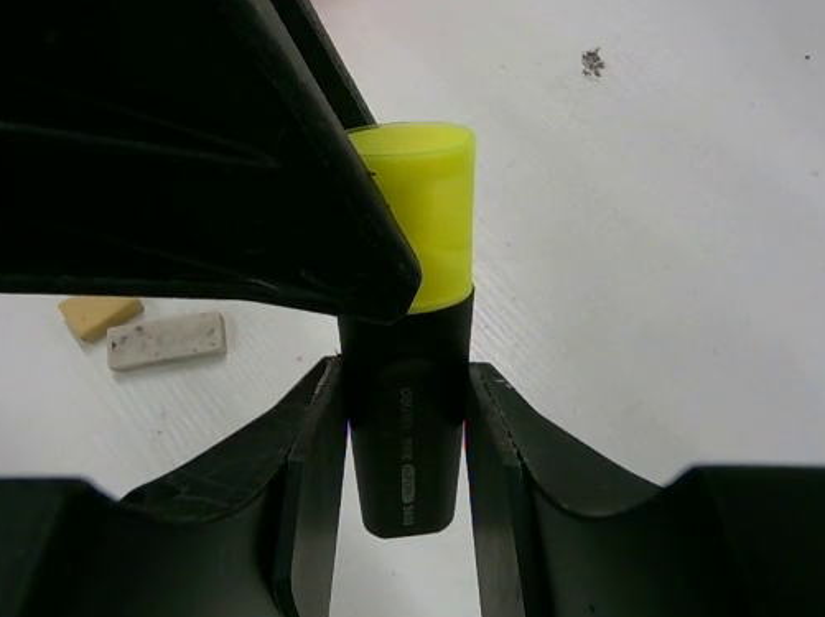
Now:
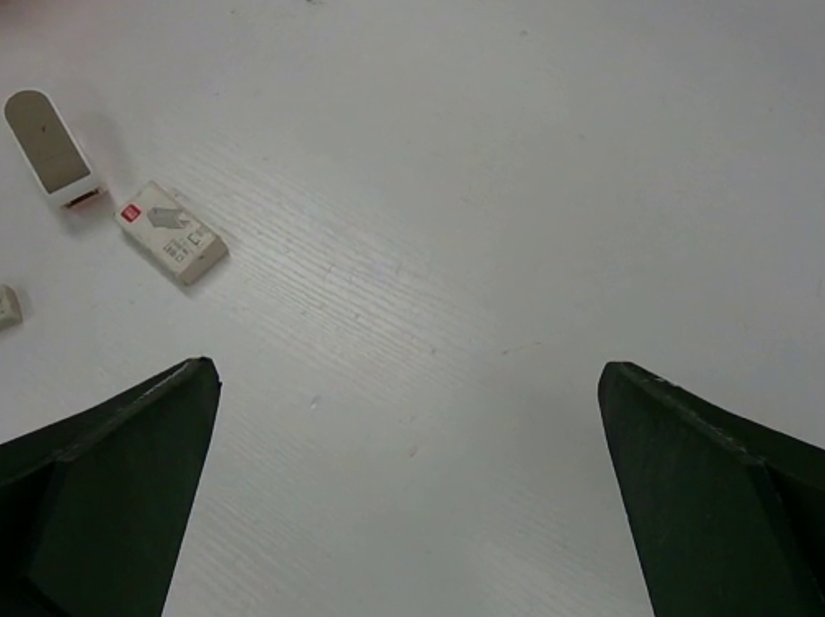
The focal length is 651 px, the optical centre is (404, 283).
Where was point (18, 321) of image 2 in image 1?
[222, 355]
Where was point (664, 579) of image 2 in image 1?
on the gripper
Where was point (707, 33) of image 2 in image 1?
out of view
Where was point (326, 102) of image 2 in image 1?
[584, 197]
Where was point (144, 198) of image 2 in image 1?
hidden
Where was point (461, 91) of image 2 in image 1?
[734, 224]
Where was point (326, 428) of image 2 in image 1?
hidden
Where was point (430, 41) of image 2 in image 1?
[710, 156]
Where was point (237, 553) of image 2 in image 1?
out of view
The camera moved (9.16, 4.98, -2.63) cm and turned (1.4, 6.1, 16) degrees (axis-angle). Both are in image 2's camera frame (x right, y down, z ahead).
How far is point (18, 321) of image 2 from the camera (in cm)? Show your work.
Same point in image 1: (222, 355)
Lens distortion: small
Without the rotation = (222, 355) rotated by (-1.4, -6.1, -16) degrees = (175, 433)
Shift in x = 175 - 18 = 157 px
Pixels from centre = 175 - 404 = -229 px
Depth = (focal length * move right - pixels from centre * move ahead) / shift = (651 * 9.16 - (-229) * (-2.63)) / 157 = (5963.16 - 602.27) / 157 = 5360.89 / 157 = 34.1 cm
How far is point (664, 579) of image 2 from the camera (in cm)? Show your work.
Same point in image 1: it moves with the camera, so can't triangulate
Depth by eye ~ 11.1 cm
